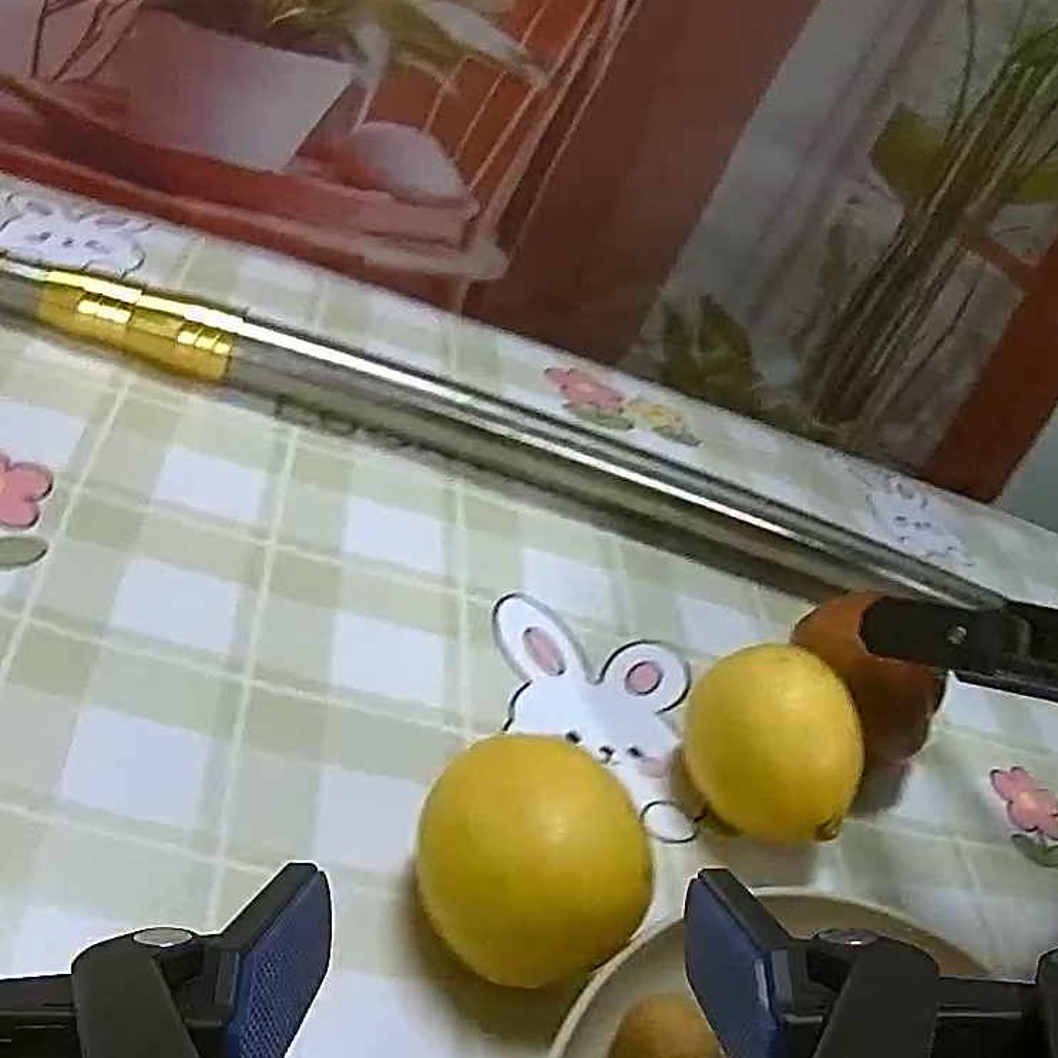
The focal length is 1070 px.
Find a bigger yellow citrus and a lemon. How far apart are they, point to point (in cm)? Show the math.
Bigger yellow citrus: pixel (531, 857), depth ≈ 21.8 cm
Lemon: pixel (773, 745), depth ≈ 29.1 cm
Offset in the image plane ≈ 7.1 cm
Depth offset = 29.1 - 21.8 = 7.3 cm
Distance = √(offset in the image plane² + depth offset²) = √(7.1² + 7.3²) = 10.2 cm
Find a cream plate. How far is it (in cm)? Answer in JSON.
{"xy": [597, 991], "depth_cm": 21.9}
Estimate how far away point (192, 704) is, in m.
0.270
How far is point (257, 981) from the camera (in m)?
0.104
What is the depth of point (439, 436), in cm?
39.6
